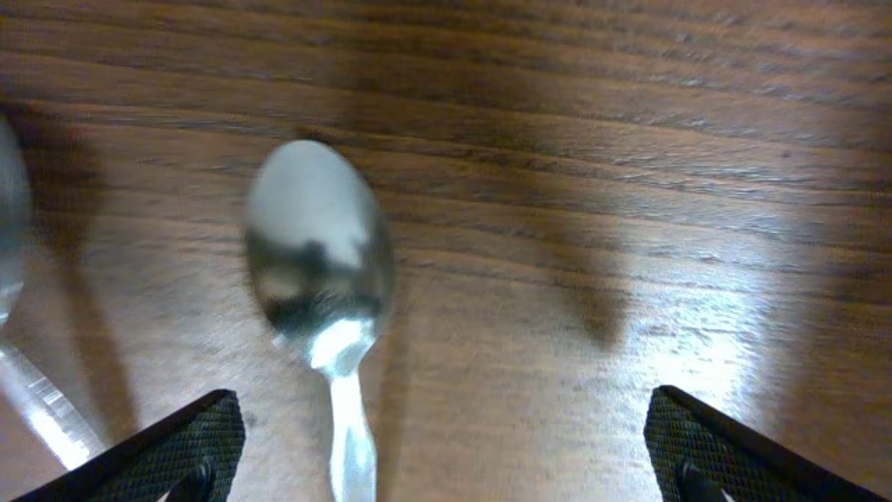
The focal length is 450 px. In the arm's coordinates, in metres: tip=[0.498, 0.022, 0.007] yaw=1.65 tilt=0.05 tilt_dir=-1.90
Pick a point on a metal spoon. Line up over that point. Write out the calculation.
Metal spoon: at (38, 402)
Spot straight below the gripper: (445, 368)
Offset right in the image: about -0.102 m
Offset up in the image: about -0.011 m
Image right, in the arm's axes = (cos(yaw), sin(yaw)) = (cos(1.65), sin(1.65)) = (-0.079, 0.997)
Image up, in the arm's axes = (-sin(yaw), cos(yaw)) = (-0.997, -0.079)
Move = offset right * image right + offset up * image up = -0.102 * (-0.079, 0.997) + (-0.011) * (-0.997, -0.079) = (0.019, -0.101) m
Target = tip + move = (0.498, 0.022) + (0.019, -0.101) = (0.517, -0.079) m
Distance to move = sqrt(0.019^2 + (-0.101)^2) = 0.103 m
Lined up to begin with (within 0.02 m)? 0.103 >= 0.02, so no
